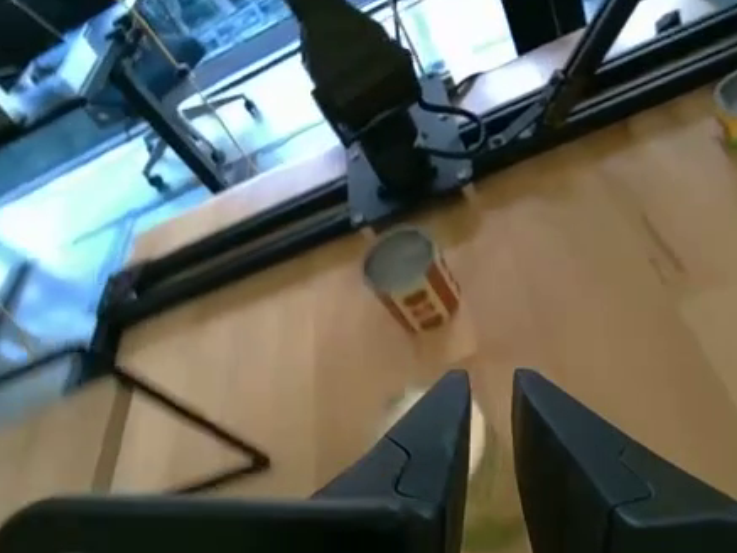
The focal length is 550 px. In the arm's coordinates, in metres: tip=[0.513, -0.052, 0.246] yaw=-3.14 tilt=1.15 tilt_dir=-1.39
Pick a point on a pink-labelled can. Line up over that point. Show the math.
Pink-labelled can: pixel (407, 273)
Where the gripper would land: below the image
Error right in the image: about -0.103 m
Error up in the image: about 0.240 m
Image right, in the arm's axes = (cos(yaw), sin(yaw)) = (cos(-3.14), sin(-3.14)) = (-1.000, -0.002)
Image up, in the arm's axes = (-sin(yaw), cos(yaw)) = (0.002, -1.000)
Move = error right * image right + error up * image up = -0.103 * (-1.000, -0.002) + 0.240 * (0.002, -1.000) = (0.103, -0.240) m
Target = tip + move = (0.513, -0.052) + (0.103, -0.240) = (0.616, -0.292) m
Distance to move = sqrt(0.103^2 + (-0.240)^2) = 0.261 m
Lined up before the move (within 0.02 m)? 0.261 >= 0.02, so no
